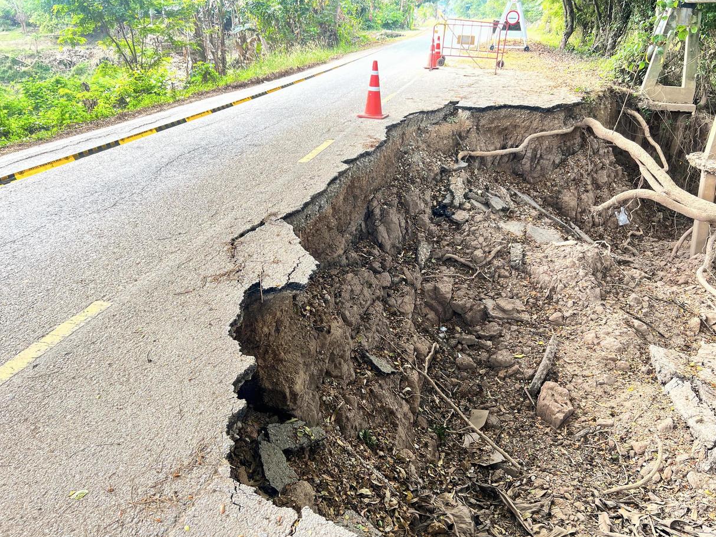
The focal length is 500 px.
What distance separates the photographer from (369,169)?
6.25 metres

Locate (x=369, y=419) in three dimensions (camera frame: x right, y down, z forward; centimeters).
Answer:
(9, 118, 396)

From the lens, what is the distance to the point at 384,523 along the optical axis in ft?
9.63

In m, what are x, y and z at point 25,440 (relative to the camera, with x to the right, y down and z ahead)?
(-1.62, 0.84, 2.48)

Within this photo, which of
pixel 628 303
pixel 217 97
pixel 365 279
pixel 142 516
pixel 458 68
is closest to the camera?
pixel 142 516

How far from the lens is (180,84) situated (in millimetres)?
14707

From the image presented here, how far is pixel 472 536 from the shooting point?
3.33 metres

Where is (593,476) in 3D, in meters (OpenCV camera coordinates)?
(2.00, 1.76, 4.22)

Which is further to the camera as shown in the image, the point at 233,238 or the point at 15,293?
the point at 233,238

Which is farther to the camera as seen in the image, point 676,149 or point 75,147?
point 676,149

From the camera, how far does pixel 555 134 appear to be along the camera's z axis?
28.2 feet

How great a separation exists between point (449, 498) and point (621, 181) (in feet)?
25.3

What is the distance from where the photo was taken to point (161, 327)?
3269 millimetres

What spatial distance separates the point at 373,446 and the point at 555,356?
2769 millimetres

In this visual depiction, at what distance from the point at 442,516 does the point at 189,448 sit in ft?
5.88

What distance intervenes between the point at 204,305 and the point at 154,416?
1.01 metres

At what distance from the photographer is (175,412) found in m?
2.63

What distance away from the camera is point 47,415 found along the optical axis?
2.62 m

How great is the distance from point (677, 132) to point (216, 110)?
8598 millimetres

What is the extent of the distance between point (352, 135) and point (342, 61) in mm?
10882

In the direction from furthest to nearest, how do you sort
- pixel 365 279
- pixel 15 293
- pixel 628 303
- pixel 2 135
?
pixel 2 135
pixel 628 303
pixel 365 279
pixel 15 293

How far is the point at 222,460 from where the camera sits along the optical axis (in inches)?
94.0

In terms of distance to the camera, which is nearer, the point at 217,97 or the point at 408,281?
the point at 408,281
